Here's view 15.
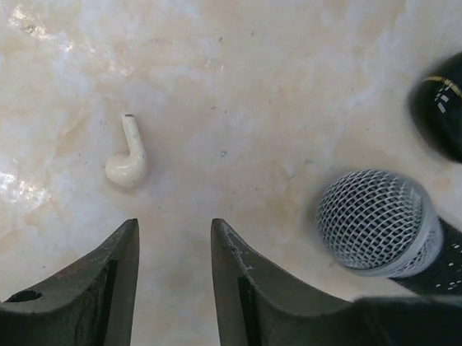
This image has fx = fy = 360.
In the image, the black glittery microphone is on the right.
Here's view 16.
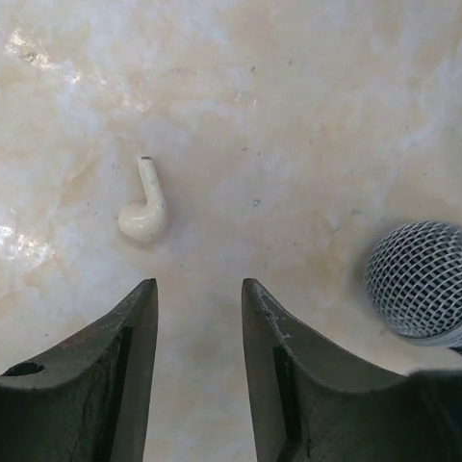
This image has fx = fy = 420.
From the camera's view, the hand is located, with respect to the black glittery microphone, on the left.
